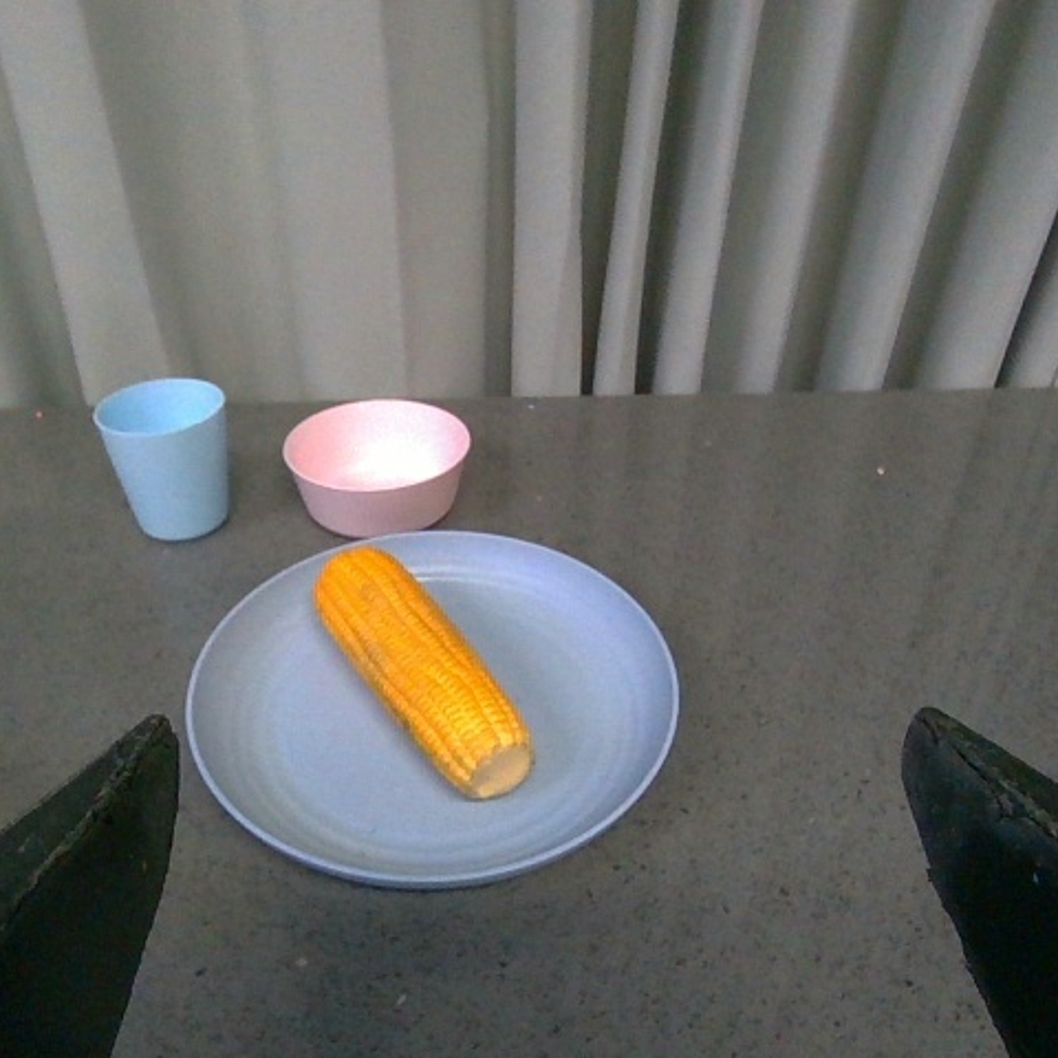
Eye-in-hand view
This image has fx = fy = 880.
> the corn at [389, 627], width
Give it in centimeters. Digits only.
4.5
